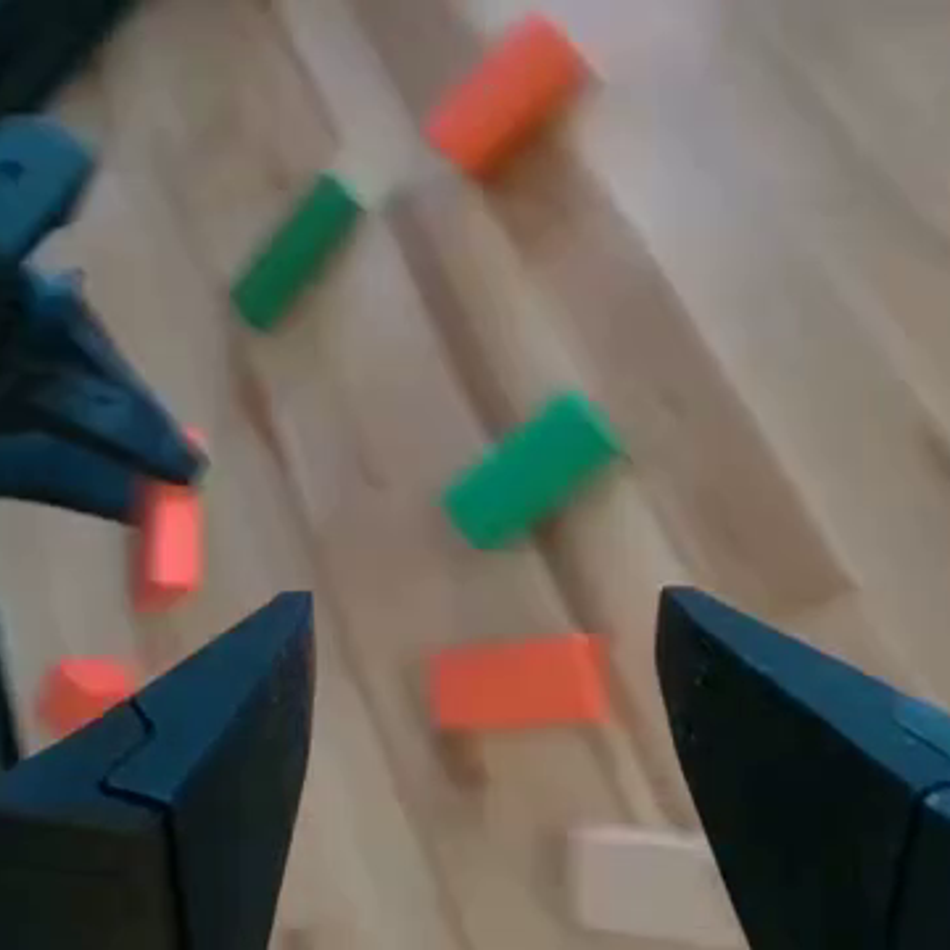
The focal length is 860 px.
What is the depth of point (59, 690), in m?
0.404
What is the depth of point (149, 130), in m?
0.469
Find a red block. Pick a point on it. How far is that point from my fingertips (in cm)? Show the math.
Where the fingertips would meet: pixel (495, 623), depth ≈ 10.9 cm
Red block: pixel (523, 684), depth ≈ 30.0 cm
Ahead = object depth - fingertip depth = 30.0 - 10.9 = 19.1 cm
Right of the fingertips ≈ 2.9 cm
Down from the fingertips ≈ 5.4 cm
Distance = √(ahead² + right² + down²) = √(19.1² + 2.9² + 5.4²) = 20.1 cm
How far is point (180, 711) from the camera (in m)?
0.073
